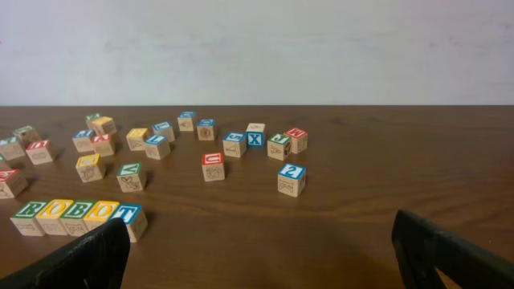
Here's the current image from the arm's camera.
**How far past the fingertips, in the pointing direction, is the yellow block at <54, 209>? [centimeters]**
~17.4 centimeters.

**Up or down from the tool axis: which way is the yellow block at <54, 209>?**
Down.

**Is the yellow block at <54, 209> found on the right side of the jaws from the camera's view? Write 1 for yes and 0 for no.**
0

